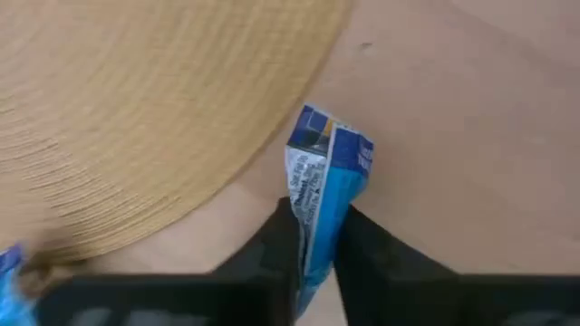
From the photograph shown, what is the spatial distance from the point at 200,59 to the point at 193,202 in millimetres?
61

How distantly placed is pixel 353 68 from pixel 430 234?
0.073 metres

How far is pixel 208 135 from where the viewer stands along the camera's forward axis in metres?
0.121

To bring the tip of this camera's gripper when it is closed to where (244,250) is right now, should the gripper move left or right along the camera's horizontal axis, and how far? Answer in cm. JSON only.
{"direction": "left", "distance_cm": 2.0}

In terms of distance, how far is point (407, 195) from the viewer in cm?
11.5

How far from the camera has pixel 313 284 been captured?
8.5 cm

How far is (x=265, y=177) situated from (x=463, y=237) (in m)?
0.083

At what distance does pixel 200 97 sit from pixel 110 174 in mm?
58

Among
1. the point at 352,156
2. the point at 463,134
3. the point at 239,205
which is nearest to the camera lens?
the point at 352,156

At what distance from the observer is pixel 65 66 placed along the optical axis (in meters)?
0.127

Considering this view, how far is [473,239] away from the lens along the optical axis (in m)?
0.115

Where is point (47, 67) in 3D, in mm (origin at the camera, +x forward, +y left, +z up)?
(129, 107, 43)

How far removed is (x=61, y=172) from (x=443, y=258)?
0.177 m

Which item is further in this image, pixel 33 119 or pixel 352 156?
pixel 33 119

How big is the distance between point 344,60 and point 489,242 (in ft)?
0.298

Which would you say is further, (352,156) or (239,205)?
(239,205)

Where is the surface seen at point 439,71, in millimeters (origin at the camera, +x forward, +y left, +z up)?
(104, -55, 33)

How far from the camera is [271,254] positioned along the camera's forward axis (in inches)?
2.48

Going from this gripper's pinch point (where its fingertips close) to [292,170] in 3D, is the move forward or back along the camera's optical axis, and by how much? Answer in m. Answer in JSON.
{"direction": "back", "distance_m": 0.021}

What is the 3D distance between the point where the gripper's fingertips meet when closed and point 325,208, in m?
0.026

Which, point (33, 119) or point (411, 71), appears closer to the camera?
point (411, 71)

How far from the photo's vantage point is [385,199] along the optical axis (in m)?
0.117

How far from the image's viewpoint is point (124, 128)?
12.8 cm

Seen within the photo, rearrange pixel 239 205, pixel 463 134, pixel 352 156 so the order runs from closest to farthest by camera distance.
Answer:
pixel 352 156 < pixel 463 134 < pixel 239 205

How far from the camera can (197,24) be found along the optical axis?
11.3 cm

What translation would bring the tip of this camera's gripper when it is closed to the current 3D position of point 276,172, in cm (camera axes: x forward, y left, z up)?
(1.3, 1.5, 1.4)

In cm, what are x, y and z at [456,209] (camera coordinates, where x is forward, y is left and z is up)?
(11.3, -6.6, -1.8)
